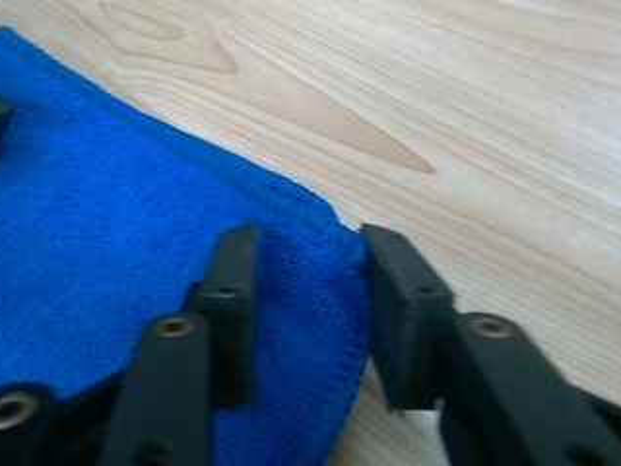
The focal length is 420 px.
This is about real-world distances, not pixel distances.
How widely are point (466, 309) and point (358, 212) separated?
3.9cm

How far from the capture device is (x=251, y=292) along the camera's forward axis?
7.0 centimetres

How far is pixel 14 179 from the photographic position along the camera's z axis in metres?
0.099

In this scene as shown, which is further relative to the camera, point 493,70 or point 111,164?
point 493,70

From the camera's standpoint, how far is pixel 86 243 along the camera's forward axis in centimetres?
9.4

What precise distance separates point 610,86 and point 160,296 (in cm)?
15.3

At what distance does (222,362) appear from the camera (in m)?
0.071

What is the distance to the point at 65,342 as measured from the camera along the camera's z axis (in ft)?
0.283

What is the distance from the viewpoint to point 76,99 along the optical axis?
0.113 m

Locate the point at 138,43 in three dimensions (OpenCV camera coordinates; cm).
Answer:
(-6.0, -6.7, 14.2)

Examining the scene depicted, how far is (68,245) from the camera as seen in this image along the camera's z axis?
0.308 feet

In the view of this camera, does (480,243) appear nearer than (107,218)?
No

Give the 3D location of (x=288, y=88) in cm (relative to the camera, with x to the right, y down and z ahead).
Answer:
(-0.8, -4.8, 13.8)

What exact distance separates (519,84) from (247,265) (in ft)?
0.382

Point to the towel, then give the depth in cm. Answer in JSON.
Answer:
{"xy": [59, 255], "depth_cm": 9.3}

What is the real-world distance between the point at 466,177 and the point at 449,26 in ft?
0.197

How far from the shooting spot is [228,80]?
0.453 feet

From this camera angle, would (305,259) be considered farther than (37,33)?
No
